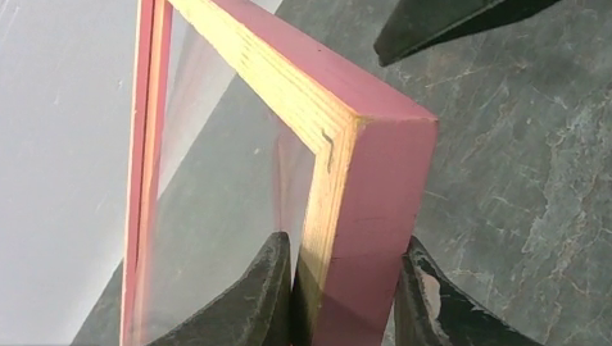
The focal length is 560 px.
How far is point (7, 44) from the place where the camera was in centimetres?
61.0

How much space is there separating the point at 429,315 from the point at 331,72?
2.70 inches

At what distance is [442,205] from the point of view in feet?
1.11

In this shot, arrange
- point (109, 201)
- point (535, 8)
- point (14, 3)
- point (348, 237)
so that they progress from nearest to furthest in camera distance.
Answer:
point (348, 237) → point (535, 8) → point (14, 3) → point (109, 201)

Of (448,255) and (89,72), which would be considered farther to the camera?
(89,72)

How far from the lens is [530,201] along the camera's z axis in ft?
0.95

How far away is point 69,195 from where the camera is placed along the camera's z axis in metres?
0.72

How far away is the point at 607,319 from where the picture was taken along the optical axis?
235mm

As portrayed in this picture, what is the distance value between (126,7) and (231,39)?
491 mm

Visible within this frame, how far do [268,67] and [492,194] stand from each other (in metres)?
0.20

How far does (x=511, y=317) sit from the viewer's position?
0.27 meters

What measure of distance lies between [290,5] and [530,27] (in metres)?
0.34

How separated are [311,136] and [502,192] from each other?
8.39 inches

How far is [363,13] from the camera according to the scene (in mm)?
492

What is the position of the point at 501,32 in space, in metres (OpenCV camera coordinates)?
(0.126, -0.091, 0.348)

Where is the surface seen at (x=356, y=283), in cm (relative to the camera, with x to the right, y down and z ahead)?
(1.1, 2.4, 11.9)

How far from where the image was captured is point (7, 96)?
2.091 feet

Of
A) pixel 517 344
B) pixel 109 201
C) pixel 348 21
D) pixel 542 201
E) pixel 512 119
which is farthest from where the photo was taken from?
pixel 109 201

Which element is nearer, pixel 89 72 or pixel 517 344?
pixel 517 344

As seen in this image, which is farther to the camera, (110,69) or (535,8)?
(110,69)

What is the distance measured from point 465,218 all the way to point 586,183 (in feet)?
0.24

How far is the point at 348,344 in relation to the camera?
0.12 metres

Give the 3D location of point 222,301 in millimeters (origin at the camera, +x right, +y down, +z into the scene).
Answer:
(-14, 23, 99)
